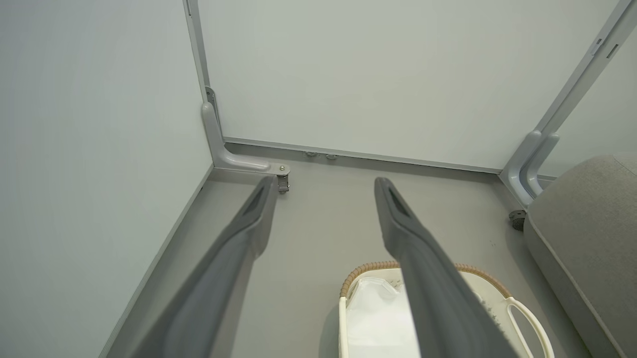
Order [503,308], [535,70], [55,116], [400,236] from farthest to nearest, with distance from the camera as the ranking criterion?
[535,70], [503,308], [55,116], [400,236]

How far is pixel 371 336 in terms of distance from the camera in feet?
1.351

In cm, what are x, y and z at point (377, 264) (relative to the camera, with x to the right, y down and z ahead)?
(9.9, 15.9, 41.2)

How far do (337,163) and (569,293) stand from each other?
2.153ft

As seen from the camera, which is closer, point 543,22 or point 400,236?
point 400,236

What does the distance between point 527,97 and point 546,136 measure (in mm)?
172

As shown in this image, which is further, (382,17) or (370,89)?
(370,89)

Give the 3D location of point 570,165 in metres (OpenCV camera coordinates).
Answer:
(0.849, -0.019, 0.791)

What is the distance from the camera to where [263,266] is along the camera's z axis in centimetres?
54.6

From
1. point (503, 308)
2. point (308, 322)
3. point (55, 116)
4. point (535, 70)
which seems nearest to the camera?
point (55, 116)

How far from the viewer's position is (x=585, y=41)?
552 mm

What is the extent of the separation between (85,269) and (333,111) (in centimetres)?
60.2

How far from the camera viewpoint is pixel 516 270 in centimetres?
60.7

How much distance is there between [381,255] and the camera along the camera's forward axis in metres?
0.599

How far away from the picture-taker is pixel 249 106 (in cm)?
69.2

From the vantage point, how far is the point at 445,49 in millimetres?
581

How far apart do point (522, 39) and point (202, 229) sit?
90.4cm

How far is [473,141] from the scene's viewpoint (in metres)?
0.746

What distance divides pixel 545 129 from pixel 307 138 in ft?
2.361

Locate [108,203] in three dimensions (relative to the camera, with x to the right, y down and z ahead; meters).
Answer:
(-0.287, 0.044, 0.320)

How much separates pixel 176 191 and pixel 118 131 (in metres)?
0.197

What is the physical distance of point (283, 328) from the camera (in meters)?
0.461
